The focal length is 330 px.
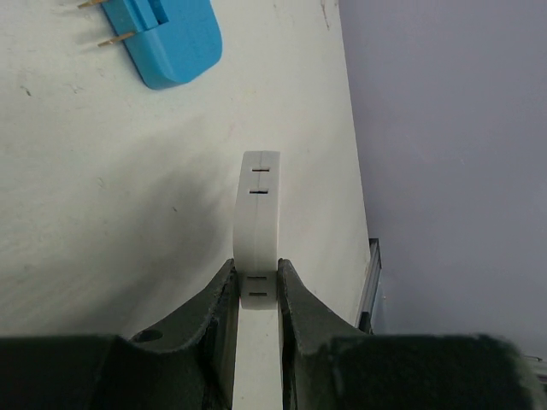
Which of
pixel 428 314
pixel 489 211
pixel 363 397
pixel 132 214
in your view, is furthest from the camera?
pixel 428 314

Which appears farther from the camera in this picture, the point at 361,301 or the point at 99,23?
the point at 361,301

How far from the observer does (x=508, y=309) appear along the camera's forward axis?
2.211 ft

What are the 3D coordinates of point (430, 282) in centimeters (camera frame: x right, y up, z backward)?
(32.4, -16.0, -71.0)

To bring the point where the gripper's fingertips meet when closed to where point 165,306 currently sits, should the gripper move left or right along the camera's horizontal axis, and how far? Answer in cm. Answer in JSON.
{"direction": "left", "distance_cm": 4.4}

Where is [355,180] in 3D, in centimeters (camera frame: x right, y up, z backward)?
(12.6, 4.5, -55.3)

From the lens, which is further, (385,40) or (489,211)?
(489,211)

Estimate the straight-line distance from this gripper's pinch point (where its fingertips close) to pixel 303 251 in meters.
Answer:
0.175

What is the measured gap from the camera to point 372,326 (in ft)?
1.926

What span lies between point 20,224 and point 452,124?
1.998 feet

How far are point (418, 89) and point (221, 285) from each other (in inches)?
21.97

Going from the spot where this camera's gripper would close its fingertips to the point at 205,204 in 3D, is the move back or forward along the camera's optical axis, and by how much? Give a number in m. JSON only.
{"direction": "forward", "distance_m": 0.035}

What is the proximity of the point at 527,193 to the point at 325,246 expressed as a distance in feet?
1.383

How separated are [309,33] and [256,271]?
0.323 metres

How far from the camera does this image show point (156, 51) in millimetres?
134

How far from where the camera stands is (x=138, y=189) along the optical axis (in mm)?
141

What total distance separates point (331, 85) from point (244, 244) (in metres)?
0.368

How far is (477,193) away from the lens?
59.5 centimetres

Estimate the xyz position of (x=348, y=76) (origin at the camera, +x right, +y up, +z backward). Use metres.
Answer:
(0.121, 0.230, -0.581)

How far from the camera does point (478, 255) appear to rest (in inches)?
25.44

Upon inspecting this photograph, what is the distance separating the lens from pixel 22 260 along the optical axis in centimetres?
10.0

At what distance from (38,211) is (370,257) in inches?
24.42

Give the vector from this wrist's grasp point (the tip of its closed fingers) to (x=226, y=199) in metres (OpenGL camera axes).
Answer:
(-0.024, 0.029, -0.053)

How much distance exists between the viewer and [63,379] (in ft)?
0.101

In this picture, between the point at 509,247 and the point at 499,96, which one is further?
the point at 509,247

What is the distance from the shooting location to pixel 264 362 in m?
0.238

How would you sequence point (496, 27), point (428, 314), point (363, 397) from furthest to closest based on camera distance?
point (428, 314), point (496, 27), point (363, 397)
